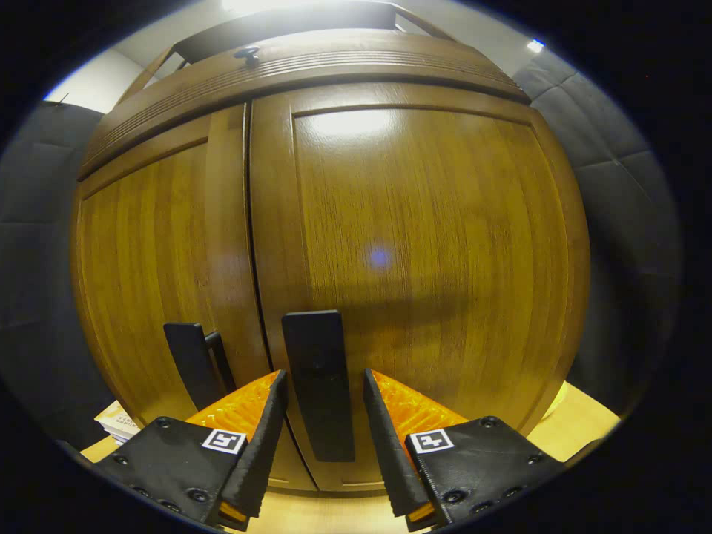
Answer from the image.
[INFO] depth reading for the spot at [266, 300]: 0.14 meters
[INFO] estimated depth of the spot at [217, 326]: 0.14 meters
[INFO] the spot at [386, 416] depth estimate: 0.09 meters
[INFO] farther from lens, the spot at [187, 424] or the spot at [307, 366]: The spot at [307, 366]
[INFO] sensor-to-spot at [139, 300] distance: 0.13 meters
[INFO] camera depth of the spot at [337, 381]: 0.12 meters
[INFO] the spot at [266, 300] distance from the spot at [337, 381]: 0.07 meters
